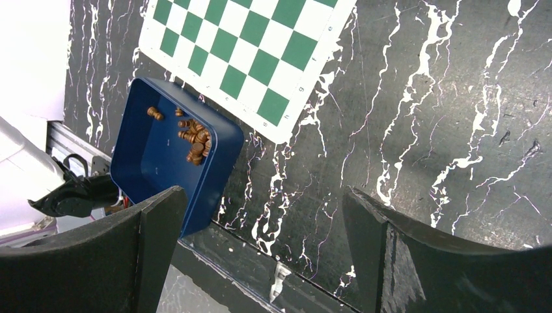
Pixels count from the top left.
Relative to the gripper, how far over to the left or right is the board seen at <246, 48>?
2.8 centimeters to the left, approximately.
Relative to the gripper, how far over to the left or right is the blue rectangular plastic tray seen at <150, 166>?
21.2 centimeters to the left, approximately.
If the end effector travels 58 centimeters straight along where it's pointed, does it stop short of the board seen at <246, 48>?
no
distance from camera to the blue rectangular plastic tray seen at <150, 166>?
About 49.7 centimeters.
